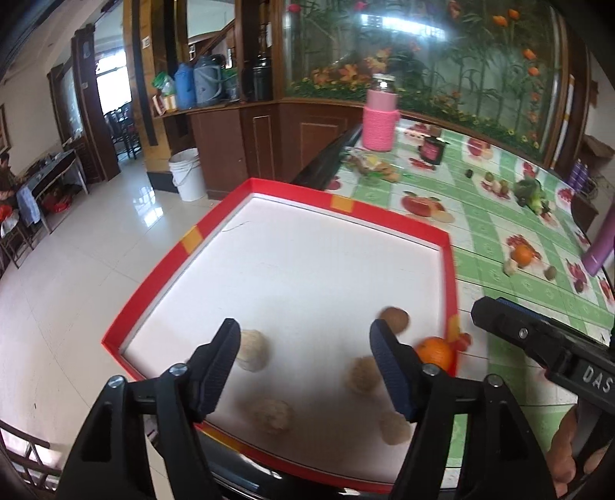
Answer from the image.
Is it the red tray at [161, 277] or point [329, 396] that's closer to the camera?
Point [329, 396].
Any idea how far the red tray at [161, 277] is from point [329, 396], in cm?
Approximately 17.5 cm.
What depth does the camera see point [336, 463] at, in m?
Approximately 0.114 m.
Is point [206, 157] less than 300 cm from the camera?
Yes.
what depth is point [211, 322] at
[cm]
Approximately 18.3 cm.
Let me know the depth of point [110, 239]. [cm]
Approximately 144.6 cm.
